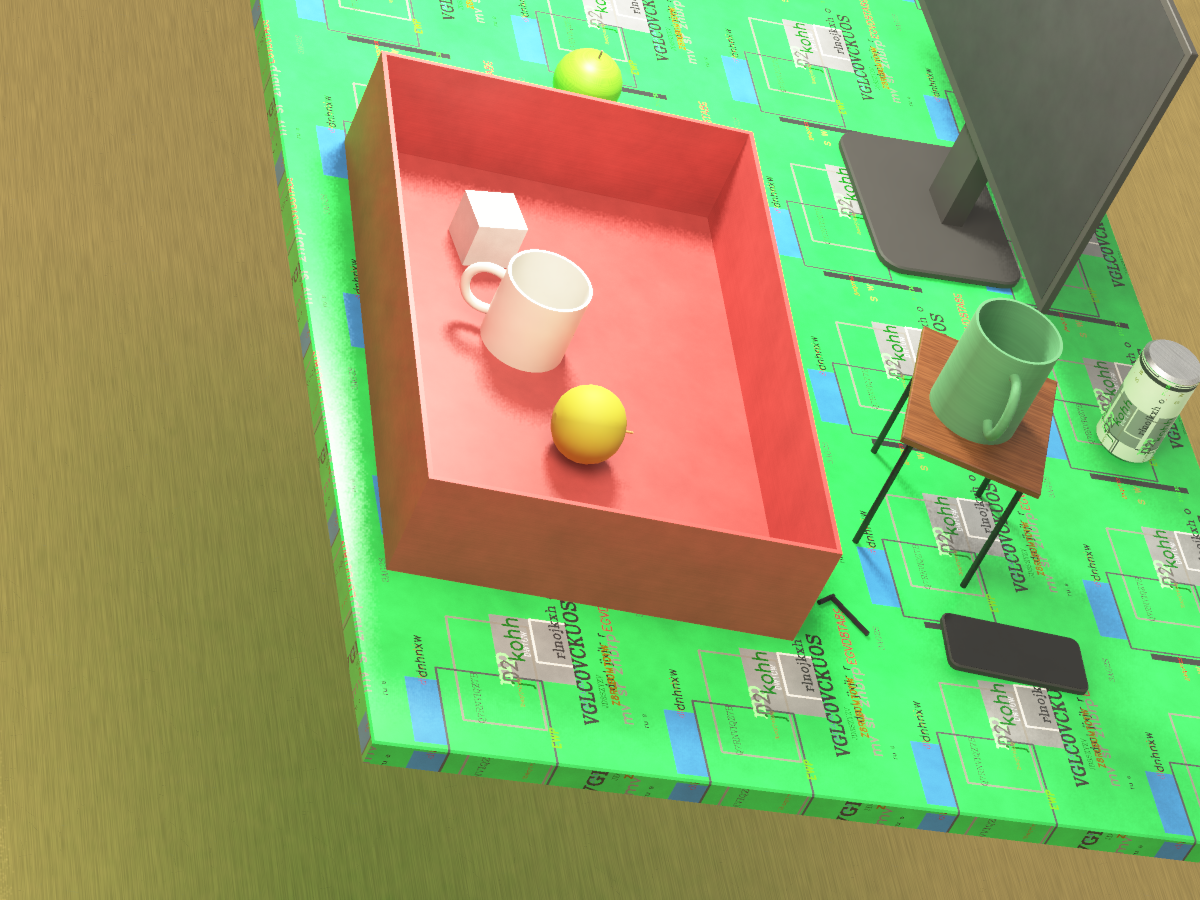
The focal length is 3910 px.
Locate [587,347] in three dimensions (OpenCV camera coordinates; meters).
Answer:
(-0.012, -0.101, 3.844)

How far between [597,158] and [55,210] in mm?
1058

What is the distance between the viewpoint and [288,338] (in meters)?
4.80

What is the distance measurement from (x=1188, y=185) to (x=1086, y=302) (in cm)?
160.9

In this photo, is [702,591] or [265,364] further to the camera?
[265,364]

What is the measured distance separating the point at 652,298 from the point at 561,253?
102 millimetres

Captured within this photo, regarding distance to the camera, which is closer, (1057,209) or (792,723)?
(792,723)

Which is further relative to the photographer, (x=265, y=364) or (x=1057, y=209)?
(x=265, y=364)

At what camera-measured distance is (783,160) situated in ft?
13.75

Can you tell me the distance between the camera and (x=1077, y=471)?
13.086ft

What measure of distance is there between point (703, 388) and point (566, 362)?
14.5cm

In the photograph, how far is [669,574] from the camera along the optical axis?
3567mm

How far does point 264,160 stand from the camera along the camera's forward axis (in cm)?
502.9

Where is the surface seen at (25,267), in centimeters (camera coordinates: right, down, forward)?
(-69.3, -22.0, 472.0)

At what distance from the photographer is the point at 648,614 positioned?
141.80 inches

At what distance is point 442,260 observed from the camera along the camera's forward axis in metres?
3.86

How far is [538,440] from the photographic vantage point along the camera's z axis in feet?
12.20
